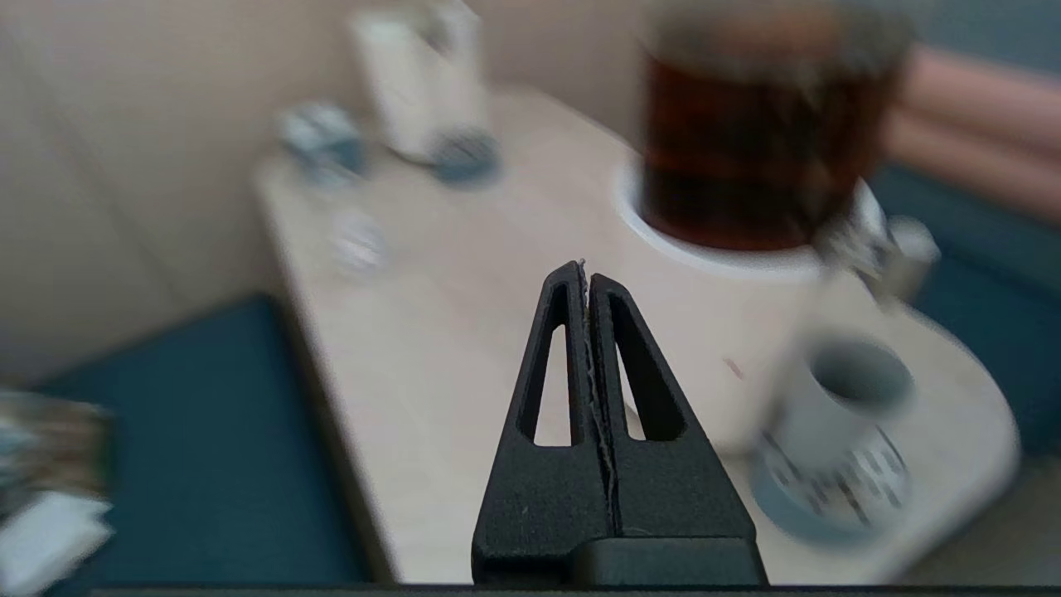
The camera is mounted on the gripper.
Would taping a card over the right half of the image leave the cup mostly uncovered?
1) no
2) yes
1) no
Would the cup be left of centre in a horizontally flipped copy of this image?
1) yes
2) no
1) yes
